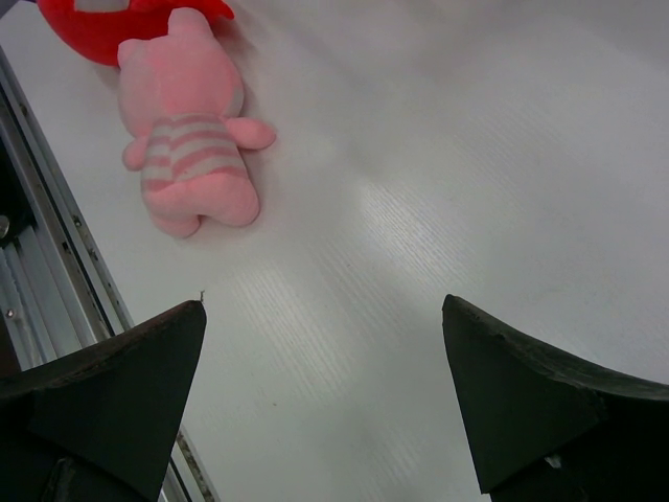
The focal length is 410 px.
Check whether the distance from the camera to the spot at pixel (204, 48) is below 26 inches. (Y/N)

Y.

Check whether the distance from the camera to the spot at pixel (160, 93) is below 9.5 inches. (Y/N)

N.

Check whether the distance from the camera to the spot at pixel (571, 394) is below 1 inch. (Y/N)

N.

